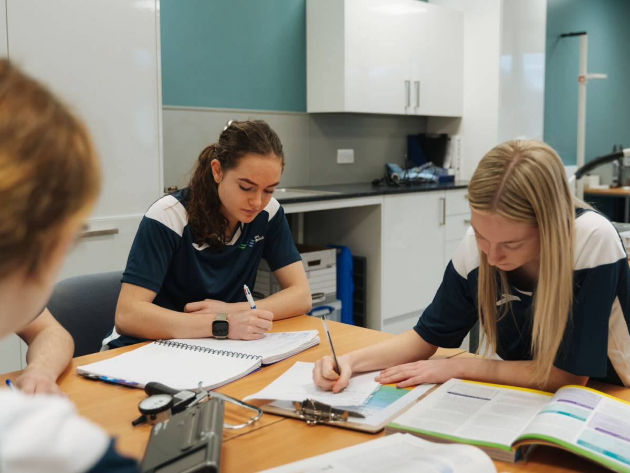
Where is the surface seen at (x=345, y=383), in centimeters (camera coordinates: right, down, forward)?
(6, 28, 125)

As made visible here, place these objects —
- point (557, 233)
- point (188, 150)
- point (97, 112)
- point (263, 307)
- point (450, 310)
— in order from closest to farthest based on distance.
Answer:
point (557, 233)
point (450, 310)
point (263, 307)
point (97, 112)
point (188, 150)

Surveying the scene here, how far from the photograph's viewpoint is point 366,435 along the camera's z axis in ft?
3.54

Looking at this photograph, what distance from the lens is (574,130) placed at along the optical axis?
611 cm

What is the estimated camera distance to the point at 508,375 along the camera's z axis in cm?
128

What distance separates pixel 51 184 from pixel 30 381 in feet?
2.91

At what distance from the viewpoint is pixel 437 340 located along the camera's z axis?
4.79 feet

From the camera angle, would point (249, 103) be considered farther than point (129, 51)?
Yes

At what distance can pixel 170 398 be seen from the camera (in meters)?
1.14

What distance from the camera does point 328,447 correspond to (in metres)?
1.03

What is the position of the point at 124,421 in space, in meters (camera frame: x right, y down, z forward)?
(-0.32, 0.32, 1.15)

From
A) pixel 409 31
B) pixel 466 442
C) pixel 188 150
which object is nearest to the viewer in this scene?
pixel 466 442

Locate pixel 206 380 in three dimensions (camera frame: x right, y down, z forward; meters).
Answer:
(-0.21, 0.28, 1.31)

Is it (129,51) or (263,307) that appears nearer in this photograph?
(263,307)

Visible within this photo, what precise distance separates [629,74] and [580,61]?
1.43 m

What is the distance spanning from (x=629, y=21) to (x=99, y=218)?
6.17 metres

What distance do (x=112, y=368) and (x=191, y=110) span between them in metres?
2.35

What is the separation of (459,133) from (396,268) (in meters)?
1.39

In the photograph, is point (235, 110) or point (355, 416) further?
point (235, 110)

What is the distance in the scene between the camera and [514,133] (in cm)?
476

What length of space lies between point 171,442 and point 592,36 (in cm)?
635

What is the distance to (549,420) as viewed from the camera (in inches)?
39.1

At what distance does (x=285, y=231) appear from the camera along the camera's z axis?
6.69ft
